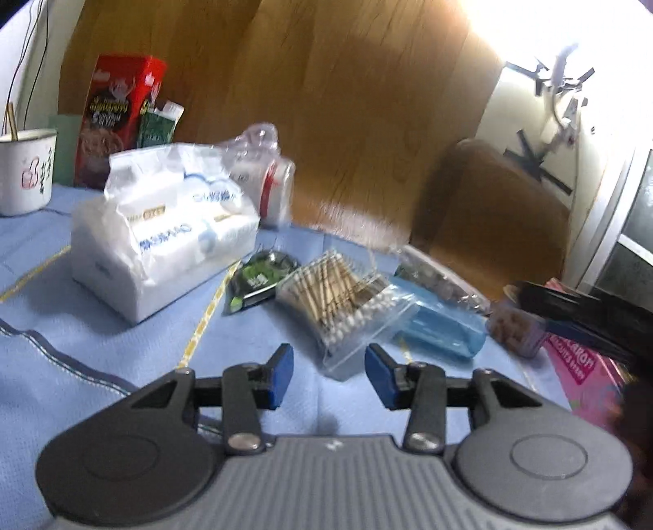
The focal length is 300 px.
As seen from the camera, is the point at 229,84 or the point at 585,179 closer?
the point at 229,84

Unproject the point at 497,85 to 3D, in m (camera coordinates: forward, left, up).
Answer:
(0.399, -0.289, 0.343)

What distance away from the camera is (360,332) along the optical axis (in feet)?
0.656

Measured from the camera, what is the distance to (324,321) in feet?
0.663

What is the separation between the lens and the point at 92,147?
10.62 inches

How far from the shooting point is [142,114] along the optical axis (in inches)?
11.17

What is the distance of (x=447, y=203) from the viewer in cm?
47.4

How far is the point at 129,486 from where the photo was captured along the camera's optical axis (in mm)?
38

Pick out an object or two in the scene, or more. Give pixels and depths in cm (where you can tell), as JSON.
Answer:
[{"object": "green-black packet", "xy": [261, 277], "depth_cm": 23.9}, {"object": "white tissue pack", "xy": [163, 228], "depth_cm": 17.4}, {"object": "white mug", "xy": [25, 175]}, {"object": "red box", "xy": [118, 117], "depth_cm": 26.4}]

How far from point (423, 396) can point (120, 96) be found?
0.421 metres

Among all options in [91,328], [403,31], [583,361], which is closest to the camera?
[91,328]

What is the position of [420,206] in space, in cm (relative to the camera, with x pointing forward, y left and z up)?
(49.5, -14.7, 12.5)

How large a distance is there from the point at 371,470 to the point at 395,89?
0.490 metres

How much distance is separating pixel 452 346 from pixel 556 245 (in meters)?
0.444

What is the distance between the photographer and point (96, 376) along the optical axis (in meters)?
0.116

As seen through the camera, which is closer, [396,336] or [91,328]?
[91,328]

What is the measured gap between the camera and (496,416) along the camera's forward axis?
0.198ft

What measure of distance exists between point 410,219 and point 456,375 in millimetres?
330
